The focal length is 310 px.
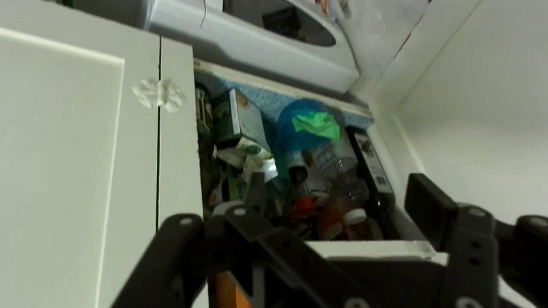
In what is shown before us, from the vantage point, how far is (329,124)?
26.63 inches

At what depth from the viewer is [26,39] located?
1.185 ft

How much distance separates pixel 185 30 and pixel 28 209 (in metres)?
0.406

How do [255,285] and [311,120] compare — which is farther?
[311,120]

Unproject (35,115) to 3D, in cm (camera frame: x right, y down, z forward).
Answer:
(-24.3, -4.1, 31.9)

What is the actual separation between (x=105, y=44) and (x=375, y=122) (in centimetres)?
60.2

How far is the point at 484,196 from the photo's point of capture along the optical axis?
0.543m

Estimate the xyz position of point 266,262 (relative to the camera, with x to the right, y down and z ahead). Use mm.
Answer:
(-3, 31, 91)

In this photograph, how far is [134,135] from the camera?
13.85 inches

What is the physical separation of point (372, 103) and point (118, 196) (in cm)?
64.8

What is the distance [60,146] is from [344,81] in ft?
2.039

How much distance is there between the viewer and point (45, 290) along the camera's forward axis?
9.57 inches

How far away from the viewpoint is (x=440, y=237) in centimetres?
13.2

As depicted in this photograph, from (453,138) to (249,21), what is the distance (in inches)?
18.90

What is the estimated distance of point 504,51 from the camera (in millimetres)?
532

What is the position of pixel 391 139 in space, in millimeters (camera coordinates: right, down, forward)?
(270, -36, 735)

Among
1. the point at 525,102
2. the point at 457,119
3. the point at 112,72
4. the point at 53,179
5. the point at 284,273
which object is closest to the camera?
the point at 284,273

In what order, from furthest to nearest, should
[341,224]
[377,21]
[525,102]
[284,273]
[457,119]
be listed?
[377,21] → [341,224] → [457,119] → [525,102] → [284,273]

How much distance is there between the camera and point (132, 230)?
29.2cm

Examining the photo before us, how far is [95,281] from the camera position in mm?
260

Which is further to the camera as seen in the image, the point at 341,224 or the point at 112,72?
the point at 341,224

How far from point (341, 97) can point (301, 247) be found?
0.790 meters

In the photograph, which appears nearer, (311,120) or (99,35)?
(99,35)
